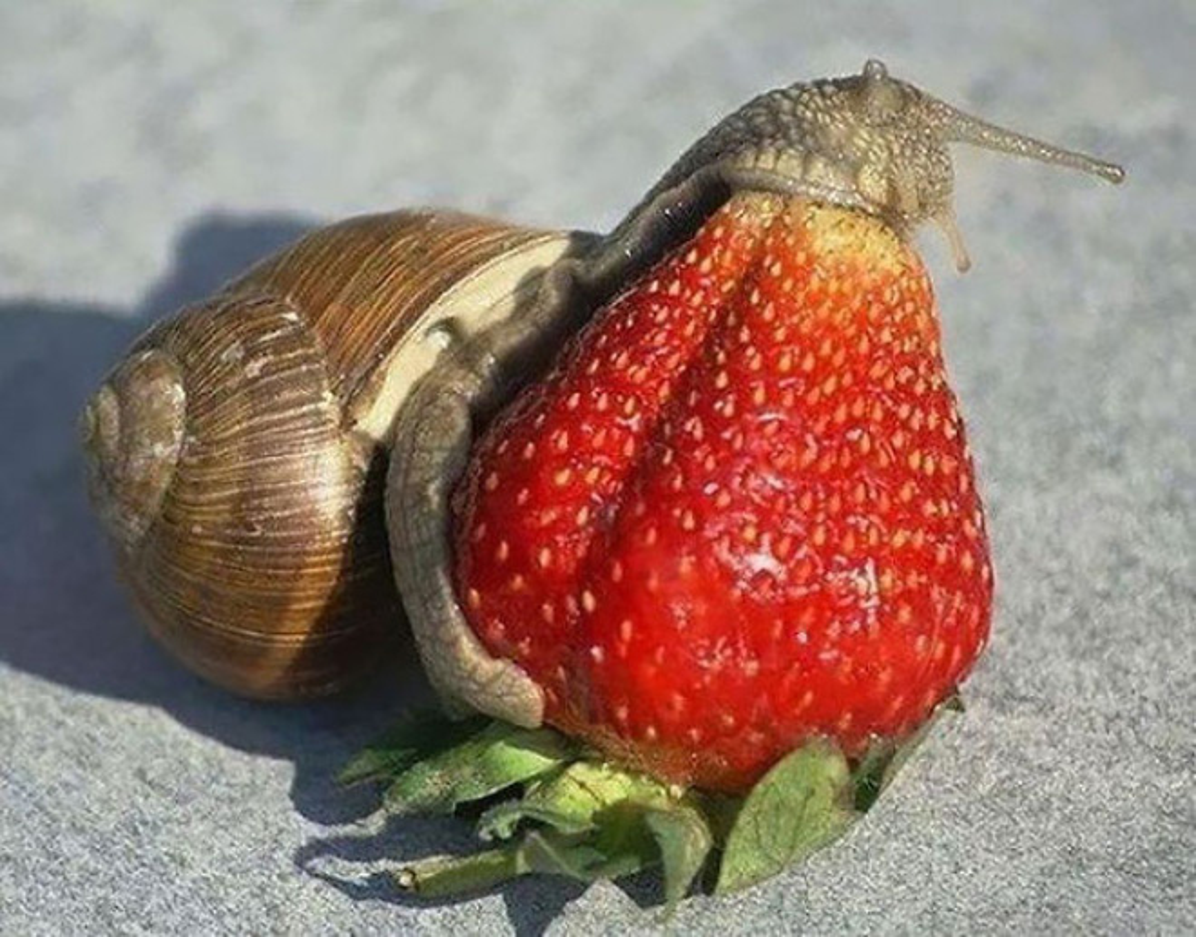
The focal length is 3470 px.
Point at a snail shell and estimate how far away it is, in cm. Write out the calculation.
Position in the image: (289, 441)
Edge pixels: (173, 651), (419, 212)
Size in pixels = √((419 − 173)² + (651 − 212)²) = 503 px
True size ≈ 3.9 cm
Distance from the camera = focal length × true size / size in pixels = 3470 × 3.9 / 503 = 26.9 cm
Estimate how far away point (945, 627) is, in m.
0.248
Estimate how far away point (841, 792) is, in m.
0.243
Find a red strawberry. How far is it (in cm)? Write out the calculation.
Position in the image: (734, 504)
Edge pixels: (620, 760), (865, 216)
Size in pixels = √((865 − 620)² + (760 − 216)²) = 597 px
True size ≈ 4.2 cm
Distance from the camera = focal length × true size / size in pixels = 3470 × 4.2 / 597 = 24.4 cm
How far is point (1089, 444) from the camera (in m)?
0.312
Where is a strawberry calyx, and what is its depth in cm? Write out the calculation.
Position in the image: (611, 805)
Edge pixels: (339, 778), (867, 811)
Size in pixels = √((867 − 339)² + (811 − 778)²) = 529 px
True size ≈ 3.8 cm
Distance from the camera = focal length × true size / size in pixels = 3470 × 3.8 / 529 = 24.9 cm
